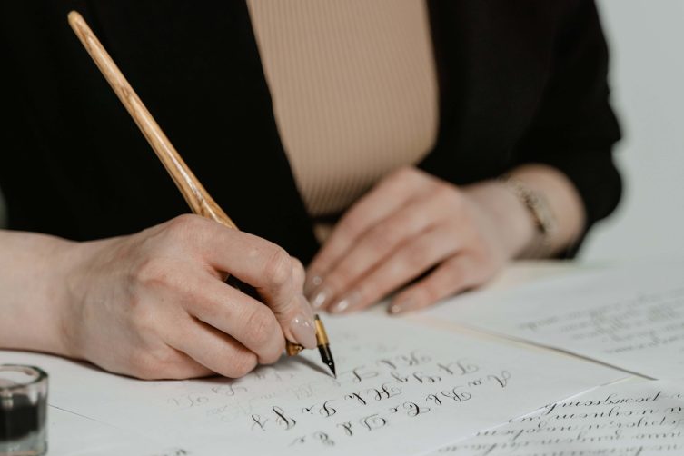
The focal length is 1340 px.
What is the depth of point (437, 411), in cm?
52.0
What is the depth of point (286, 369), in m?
0.573
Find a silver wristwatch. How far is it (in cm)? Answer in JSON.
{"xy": [536, 213], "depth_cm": 80.7}
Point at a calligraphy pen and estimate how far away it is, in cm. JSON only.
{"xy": [172, 156], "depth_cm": 55.8}
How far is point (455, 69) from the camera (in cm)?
74.9
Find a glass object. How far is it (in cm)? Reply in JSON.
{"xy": [5, 415], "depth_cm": 46.3}
